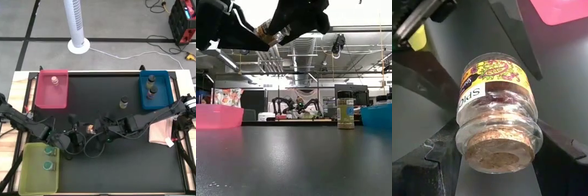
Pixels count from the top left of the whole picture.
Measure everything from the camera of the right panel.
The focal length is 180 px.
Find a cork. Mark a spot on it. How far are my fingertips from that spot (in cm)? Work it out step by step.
Where the fingertips would meet: pixel (498, 126), depth ≈ 10.9 cm
Cork: pixel (495, 151), depth ≈ 7.5 cm
Forward = object depth - fingertip depth = 7.5 - 10.9 = -3.4 cm
Right of the fingertips ≈ -0.4 cm
Down from the fingertips ≈ 0.4 cm
Straight-line distance = sqrt(forward^2 + right^2 + down^2) = sqrt((-3.4)^2 + (-0.4)^2 + 0.4^2) = 3.4 cm
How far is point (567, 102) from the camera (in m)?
0.294
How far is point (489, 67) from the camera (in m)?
0.095
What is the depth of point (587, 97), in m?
0.299
